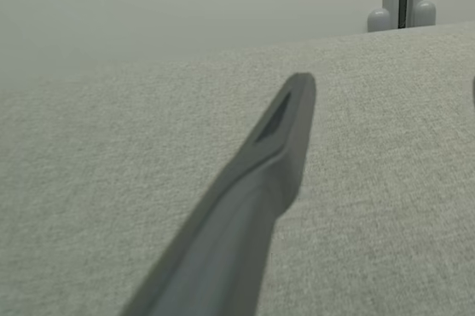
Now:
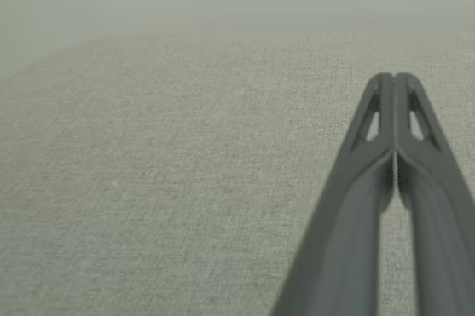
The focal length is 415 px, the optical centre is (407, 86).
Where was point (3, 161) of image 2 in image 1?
out of view
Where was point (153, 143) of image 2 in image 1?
out of view
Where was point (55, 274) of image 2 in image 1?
out of view
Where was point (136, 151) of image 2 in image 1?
out of view
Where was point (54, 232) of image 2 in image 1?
out of view
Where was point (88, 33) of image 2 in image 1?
out of view
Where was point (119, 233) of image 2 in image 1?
out of view
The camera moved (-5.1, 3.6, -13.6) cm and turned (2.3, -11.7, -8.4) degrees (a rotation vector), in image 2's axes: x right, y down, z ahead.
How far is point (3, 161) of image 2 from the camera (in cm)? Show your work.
Same point in image 1: out of view, so can't triangulate
Depth ≈ 26.5 cm
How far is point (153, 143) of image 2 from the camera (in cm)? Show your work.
Same point in image 1: out of view, so can't triangulate
Depth ≈ 28.3 cm
